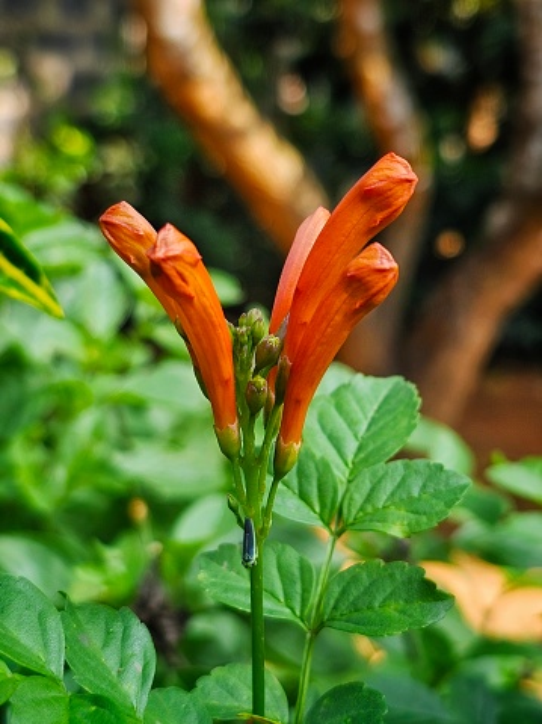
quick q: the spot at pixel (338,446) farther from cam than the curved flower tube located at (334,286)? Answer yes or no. Yes.
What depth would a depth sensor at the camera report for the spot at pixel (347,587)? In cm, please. 19.3
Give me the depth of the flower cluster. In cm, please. 18.7
